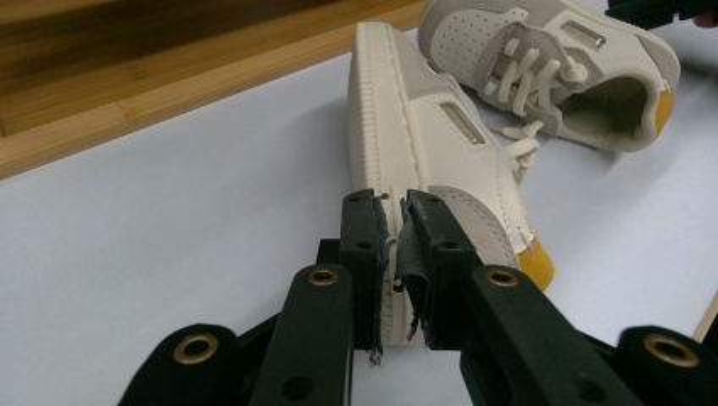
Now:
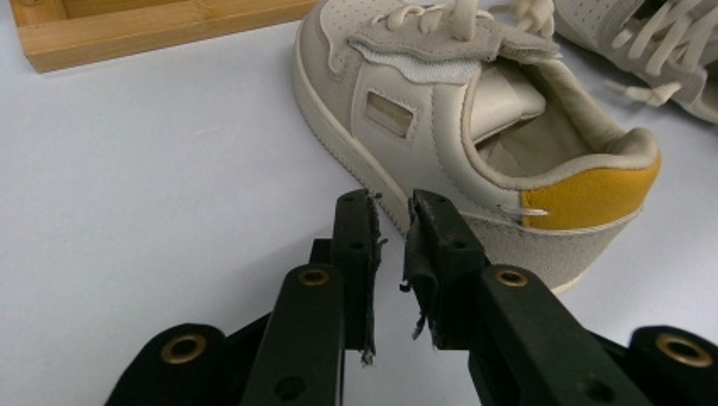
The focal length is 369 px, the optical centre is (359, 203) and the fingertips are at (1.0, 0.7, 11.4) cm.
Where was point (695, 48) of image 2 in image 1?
[543, 94]
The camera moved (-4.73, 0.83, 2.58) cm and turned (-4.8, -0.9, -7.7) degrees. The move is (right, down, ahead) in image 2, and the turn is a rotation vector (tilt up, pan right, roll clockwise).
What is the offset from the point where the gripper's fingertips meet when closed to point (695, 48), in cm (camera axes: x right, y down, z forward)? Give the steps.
Same point in image 1: (543, 94)
Lens distortion: small
Corrected for the turn = (543, 94) rotated by (4.8, 0.9, 7.7) degrees = (571, 86)
Parallax in x = 571 - 695 = -124 px
Pixels from centre = 571 - 359 = 212 px
Depth = (focal length * move right - pixels from centre * move ahead) / parallax = (369 * (-4.73) - 212 * 2.58) / (-124) = (-1745.37 - 546.96) / (-124) = -2292.33 / (-124) = 18.5 cm
Right of the camera ~ 17.0 cm
Down from the camera ~ -7.9 cm
Offset = (right, down, depth) - fingertips = (17.0, -7.9, 18.5) - (1.0, 0.7, 11.4) = (16.0, -8.6, 7.1) cm
Would the fingertips close on that exact spot? no
